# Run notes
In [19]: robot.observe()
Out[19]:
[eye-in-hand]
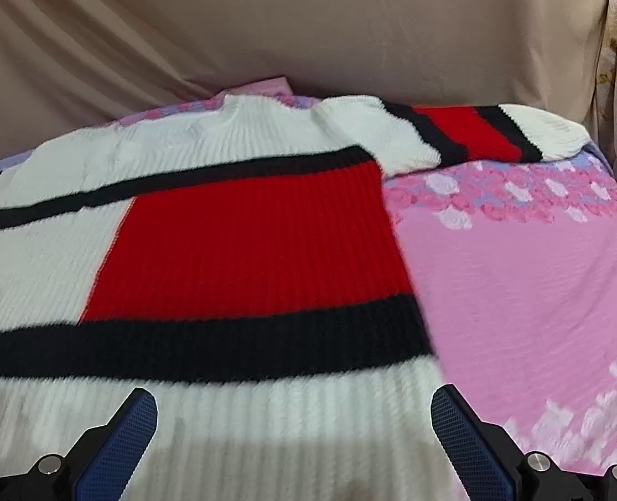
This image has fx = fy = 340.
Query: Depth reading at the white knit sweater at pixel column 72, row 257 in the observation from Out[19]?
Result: about 22.3 centimeters
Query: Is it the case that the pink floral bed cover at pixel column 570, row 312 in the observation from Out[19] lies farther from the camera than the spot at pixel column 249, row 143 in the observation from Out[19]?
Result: no
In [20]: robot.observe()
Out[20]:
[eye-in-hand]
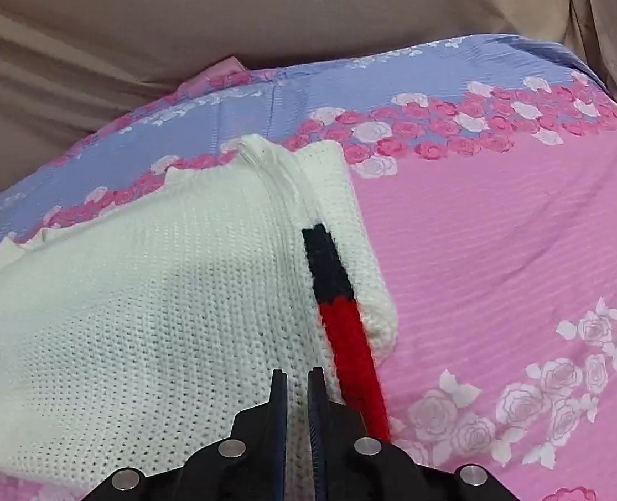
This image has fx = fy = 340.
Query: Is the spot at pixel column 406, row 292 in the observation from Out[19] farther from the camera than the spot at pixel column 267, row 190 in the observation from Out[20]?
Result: no
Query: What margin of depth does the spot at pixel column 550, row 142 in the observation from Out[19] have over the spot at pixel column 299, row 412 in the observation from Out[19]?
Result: about 27.6 centimeters
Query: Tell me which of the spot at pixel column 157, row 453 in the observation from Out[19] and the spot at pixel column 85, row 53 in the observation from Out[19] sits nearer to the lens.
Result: the spot at pixel column 157, row 453 in the observation from Out[19]
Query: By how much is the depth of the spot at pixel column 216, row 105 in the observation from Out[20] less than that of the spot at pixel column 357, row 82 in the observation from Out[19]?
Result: 8.8 centimeters
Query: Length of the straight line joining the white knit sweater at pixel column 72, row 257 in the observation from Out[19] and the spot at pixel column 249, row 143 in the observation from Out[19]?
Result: about 20.2 centimeters
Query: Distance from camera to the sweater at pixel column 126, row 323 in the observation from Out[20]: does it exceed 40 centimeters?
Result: no
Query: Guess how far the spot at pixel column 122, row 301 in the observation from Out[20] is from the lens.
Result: about 17.9 centimeters
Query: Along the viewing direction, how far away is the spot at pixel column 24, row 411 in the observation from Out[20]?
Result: about 13.4 centimeters
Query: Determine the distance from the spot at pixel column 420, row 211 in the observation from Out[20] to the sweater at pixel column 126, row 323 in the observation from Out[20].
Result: about 20.1 centimeters
